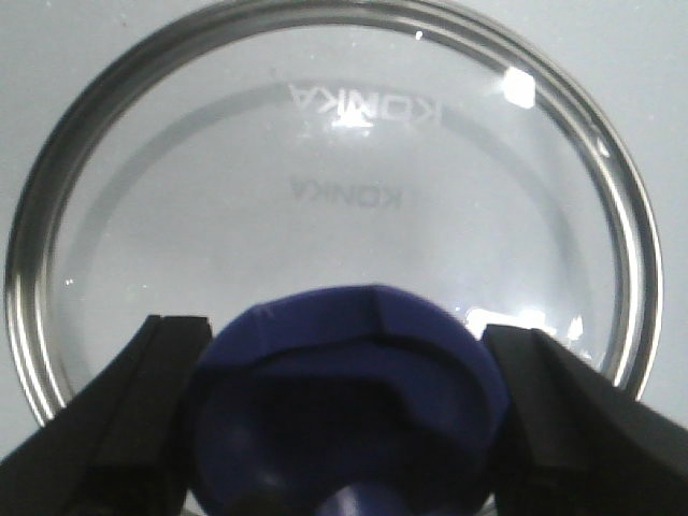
- the point at <100, 116> camera distance (inches): 5.6
- lid visible: Y
- the point at <163, 27> distance to camera (inches): 5.5
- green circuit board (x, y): not in view
